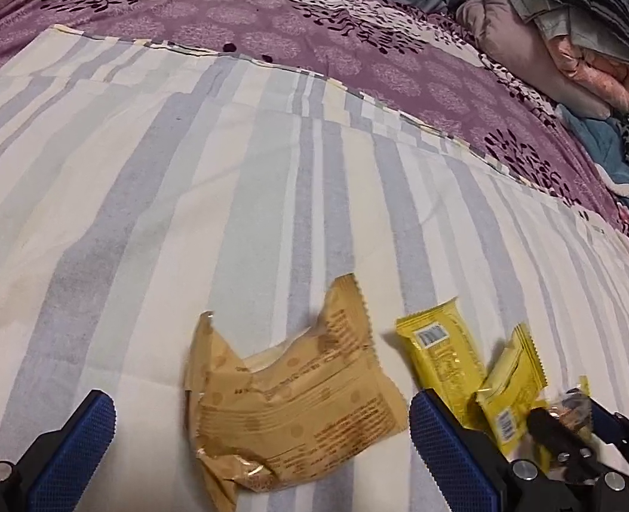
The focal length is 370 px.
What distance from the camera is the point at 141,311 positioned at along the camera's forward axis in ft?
0.528

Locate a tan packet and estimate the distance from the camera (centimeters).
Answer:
(293,408), 12.0 centimeters

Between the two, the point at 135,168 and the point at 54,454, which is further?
the point at 135,168

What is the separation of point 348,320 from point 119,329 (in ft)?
0.347

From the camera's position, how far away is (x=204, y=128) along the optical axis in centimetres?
27.6

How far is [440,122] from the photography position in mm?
562

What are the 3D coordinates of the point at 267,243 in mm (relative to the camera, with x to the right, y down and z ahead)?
(-27, -7, 213)

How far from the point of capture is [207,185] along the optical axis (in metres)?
0.229

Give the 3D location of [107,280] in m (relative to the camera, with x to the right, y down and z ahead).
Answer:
(-0.103, 0.011, 0.163)

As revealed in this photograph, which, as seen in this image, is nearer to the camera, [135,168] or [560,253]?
[135,168]

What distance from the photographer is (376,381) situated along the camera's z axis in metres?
0.160

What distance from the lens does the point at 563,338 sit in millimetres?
256

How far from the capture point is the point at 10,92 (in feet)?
0.808

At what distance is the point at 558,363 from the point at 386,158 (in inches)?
8.98

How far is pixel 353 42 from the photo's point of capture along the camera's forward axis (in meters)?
0.647

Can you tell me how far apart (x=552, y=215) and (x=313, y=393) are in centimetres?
43.7

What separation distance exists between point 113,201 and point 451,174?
11.74 inches

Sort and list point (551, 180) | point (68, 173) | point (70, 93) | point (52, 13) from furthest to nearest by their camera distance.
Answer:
point (551, 180), point (52, 13), point (70, 93), point (68, 173)
